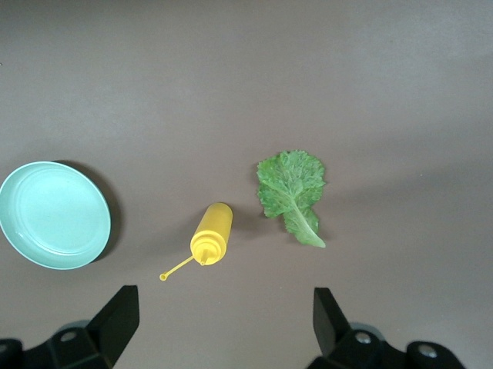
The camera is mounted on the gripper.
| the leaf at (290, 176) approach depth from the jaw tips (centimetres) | 33.2 |
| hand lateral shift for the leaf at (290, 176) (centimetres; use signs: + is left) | -8.2 |
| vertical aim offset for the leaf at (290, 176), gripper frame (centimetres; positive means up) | 3.7 |
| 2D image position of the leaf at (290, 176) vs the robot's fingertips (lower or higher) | higher |
